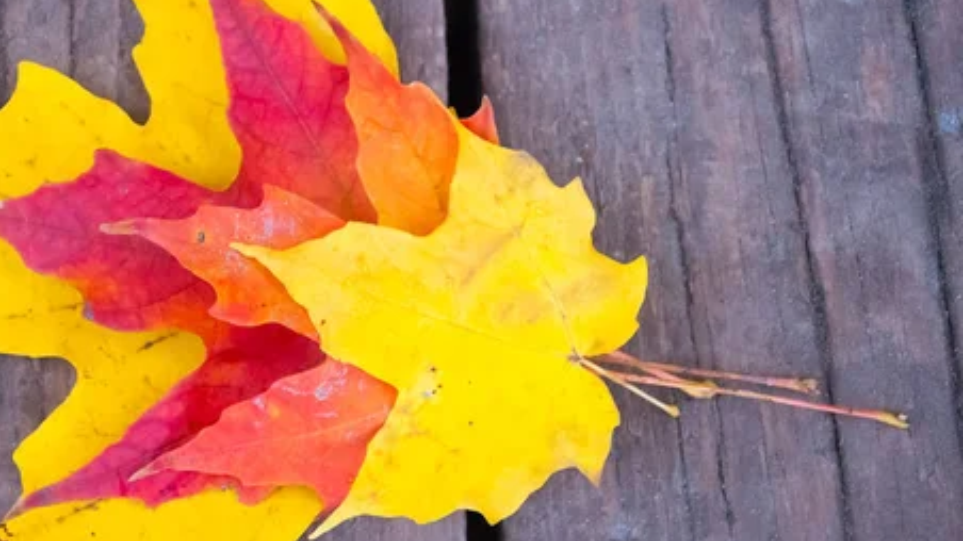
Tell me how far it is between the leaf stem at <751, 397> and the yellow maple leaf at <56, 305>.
~0.114 metres.
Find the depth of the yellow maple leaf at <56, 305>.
~0.292 metres.
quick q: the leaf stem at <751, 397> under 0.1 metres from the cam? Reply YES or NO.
NO.
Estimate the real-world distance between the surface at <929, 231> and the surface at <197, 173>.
~0.122 metres.
